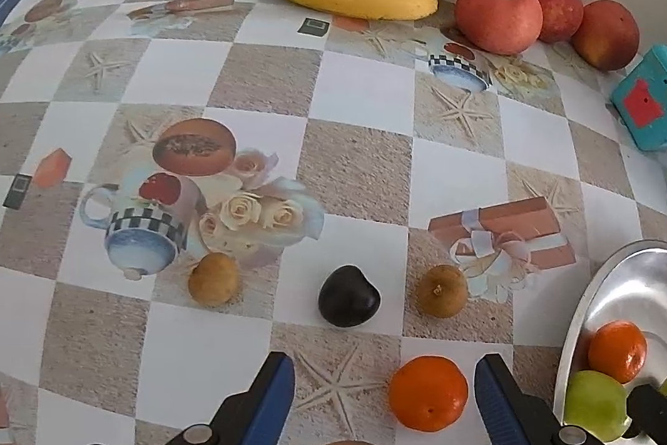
Prompt: Estimate the small brown fruit at (442,290)'s real width, not how big it looks in the image. In cm, please. Number only.
Response: 2.6

Prompt: What distance is the orange at (428,392) from the camera at? In cm, please. Number only.
Response: 16.0

Prompt: Measure how far the teal box at (664,101) and the orange at (428,392) are from each other. In cm, please. Number only.
Response: 31.2

